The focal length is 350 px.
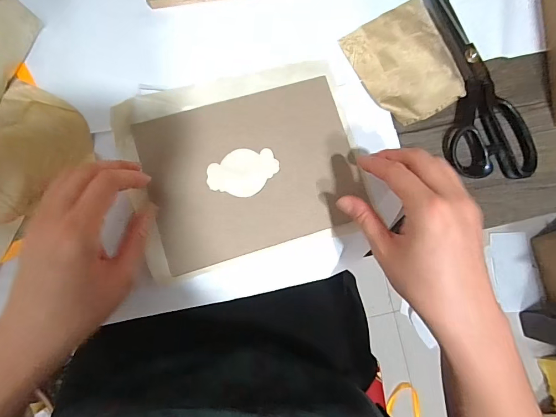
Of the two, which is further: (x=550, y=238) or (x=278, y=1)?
(x=550, y=238)

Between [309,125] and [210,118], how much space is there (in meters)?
0.10

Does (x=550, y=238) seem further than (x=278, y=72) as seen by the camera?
Yes

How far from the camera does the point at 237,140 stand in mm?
343

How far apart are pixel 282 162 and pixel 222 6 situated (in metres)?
0.17

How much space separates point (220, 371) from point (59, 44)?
0.36m

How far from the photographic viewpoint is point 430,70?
0.37m

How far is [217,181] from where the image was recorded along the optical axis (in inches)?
13.21

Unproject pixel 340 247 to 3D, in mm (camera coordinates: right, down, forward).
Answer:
(60, 37, 348)

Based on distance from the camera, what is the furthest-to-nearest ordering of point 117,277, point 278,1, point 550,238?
1. point 550,238
2. point 278,1
3. point 117,277

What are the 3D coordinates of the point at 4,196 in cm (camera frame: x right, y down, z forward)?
(-21.7, -0.9, 26.1)

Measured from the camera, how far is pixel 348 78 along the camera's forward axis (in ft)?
1.20

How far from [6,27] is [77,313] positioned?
0.27 metres

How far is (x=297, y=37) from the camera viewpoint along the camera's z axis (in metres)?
0.36

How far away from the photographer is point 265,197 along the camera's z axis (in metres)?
0.34

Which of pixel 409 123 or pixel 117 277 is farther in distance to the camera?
pixel 409 123

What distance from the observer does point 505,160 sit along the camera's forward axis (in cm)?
37.8

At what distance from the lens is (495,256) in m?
1.19

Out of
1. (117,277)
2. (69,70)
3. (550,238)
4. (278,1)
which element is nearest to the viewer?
(117,277)

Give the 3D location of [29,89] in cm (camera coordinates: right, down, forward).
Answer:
(-23.5, -11.2, 30.8)

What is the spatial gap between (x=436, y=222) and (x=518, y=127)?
0.717ft

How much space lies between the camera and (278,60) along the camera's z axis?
1.178ft

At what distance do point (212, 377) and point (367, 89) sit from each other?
32.2 centimetres
